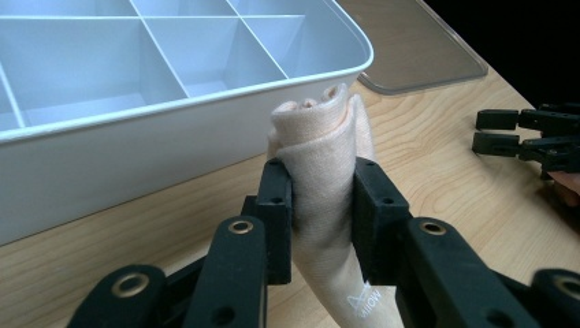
Q1. Camera-to-spot at 155,261 range? Answer in cm. Leave out the unit.
A1. 14.7

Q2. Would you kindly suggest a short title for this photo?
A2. Gripper holding a rolled beige fabric item

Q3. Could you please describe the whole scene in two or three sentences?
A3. A black two-fingered gripper is holding a rolled beige piece of fabric, which looks like a sock, above a light wood-grain surface. Behind it is an open white box divided into compartments, and the compartments in view look empty. A flat brownish panel or tray lies at the upper right, and another black gripper is partly visible at the right edge.

Q4. So how far away from us is the spot at 400,52 in this picture? Answer in cm. Leave out the unit.
A4. 38.7

Q5. Along the viewing direction, how far away is the spot at 313,269? Answer in cm. Leave out the unit.
A5. 9.5

Q6. Checking: how far is the rolled cloth near 322,157 from my camera right now? Answer in cm. Leave out the unit.
A6. 8.4

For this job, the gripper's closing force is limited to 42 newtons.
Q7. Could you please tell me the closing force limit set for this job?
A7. 42 newtons

